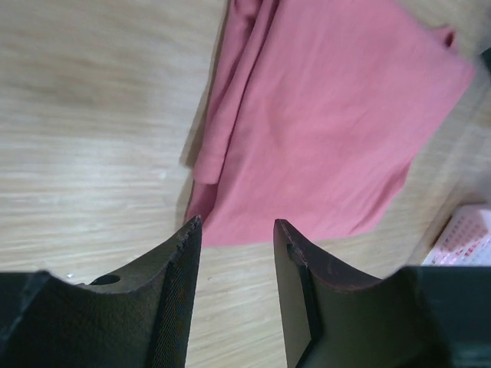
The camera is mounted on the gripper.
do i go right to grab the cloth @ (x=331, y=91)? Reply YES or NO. YES
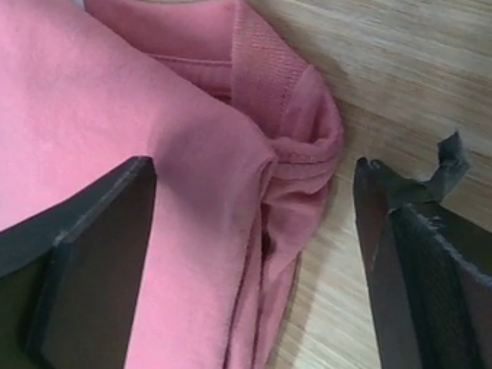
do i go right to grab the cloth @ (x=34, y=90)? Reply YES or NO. NO
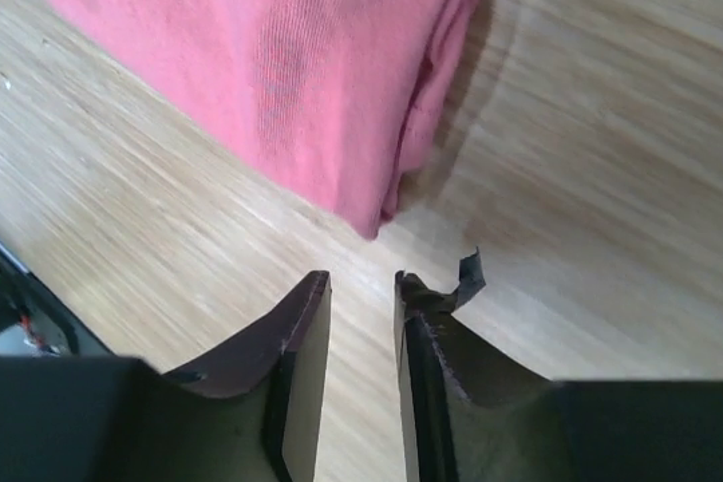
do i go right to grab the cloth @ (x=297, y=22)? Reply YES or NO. NO
